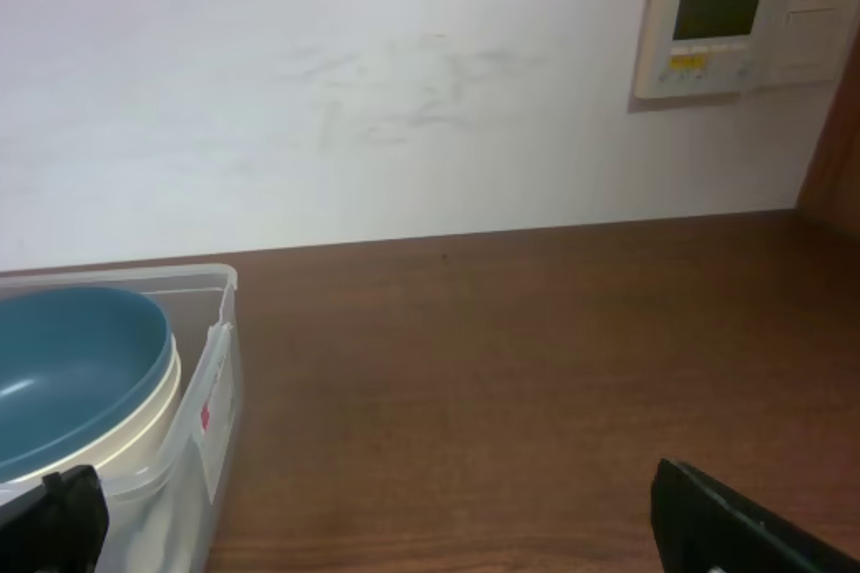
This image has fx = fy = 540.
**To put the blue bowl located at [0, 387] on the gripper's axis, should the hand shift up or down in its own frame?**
For pointing at the blue bowl located at [0, 387], the required vertical shift in the gripper's frame is down.

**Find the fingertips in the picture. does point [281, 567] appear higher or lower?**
Point [281, 567] is lower in the picture.

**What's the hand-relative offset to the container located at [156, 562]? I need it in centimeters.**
Relative to the gripper's fingertips, the container located at [156, 562] is positioned 9.4 cm to the left, 13.7 cm down and 9.7 cm forward.

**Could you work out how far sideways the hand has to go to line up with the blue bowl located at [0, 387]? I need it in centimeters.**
The arm's lateral step to align the jaws with the blue bowl located at [0, 387] is 23.4 cm to the left.

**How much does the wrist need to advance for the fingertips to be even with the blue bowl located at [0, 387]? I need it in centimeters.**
The gripper's remaining advance to be level with the blue bowl located at [0, 387] is 21.4 cm.

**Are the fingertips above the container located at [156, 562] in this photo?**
Yes.

